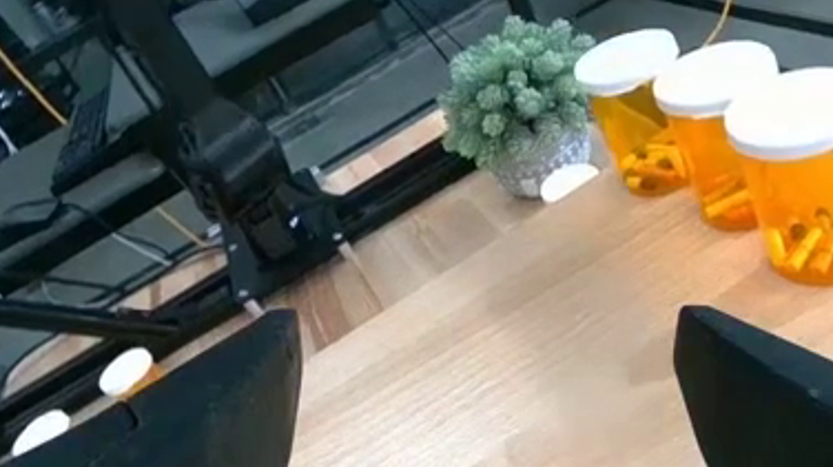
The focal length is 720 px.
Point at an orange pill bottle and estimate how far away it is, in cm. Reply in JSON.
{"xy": [803, 116], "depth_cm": 23.3}
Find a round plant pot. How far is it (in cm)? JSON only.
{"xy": [521, 171], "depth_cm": 61.4}
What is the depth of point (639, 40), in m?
0.33
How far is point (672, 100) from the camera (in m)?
0.28
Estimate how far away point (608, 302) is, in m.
0.30
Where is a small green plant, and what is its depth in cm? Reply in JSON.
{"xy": [512, 100], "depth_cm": 59.4}
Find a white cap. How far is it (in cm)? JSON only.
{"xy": [714, 71], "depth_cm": 28.1}
